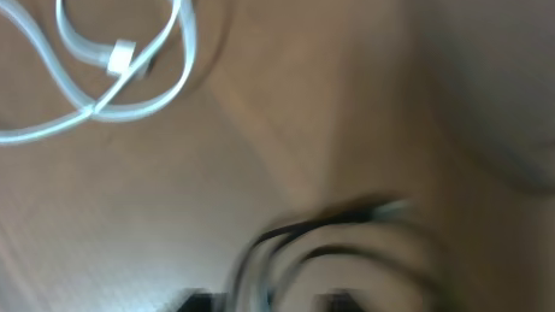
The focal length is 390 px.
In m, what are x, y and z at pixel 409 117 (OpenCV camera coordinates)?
(0.095, -0.028, 0.284)

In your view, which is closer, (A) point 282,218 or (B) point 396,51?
(A) point 282,218

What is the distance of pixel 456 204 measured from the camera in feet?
0.898

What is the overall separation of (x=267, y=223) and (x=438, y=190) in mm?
122

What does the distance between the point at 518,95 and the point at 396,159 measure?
0.350ft

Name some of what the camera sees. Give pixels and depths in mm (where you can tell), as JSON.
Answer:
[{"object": "black coil", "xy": [350, 215], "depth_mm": 267}, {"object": "white cable", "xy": [90, 53]}]

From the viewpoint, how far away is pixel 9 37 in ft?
0.898

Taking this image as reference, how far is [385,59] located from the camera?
0.291 m

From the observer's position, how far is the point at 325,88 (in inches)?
11.15

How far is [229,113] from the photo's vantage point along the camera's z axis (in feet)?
0.902

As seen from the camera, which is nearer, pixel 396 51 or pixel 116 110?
pixel 116 110

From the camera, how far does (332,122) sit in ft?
0.915

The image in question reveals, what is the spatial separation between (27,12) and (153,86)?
0.106 meters

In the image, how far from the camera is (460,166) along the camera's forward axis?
0.915 ft

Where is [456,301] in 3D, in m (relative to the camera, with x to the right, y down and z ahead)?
(0.121, 0.098, 0.261)

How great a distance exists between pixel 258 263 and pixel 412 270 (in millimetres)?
104

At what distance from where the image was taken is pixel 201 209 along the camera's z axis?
0.857ft

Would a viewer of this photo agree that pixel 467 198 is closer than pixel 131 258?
No
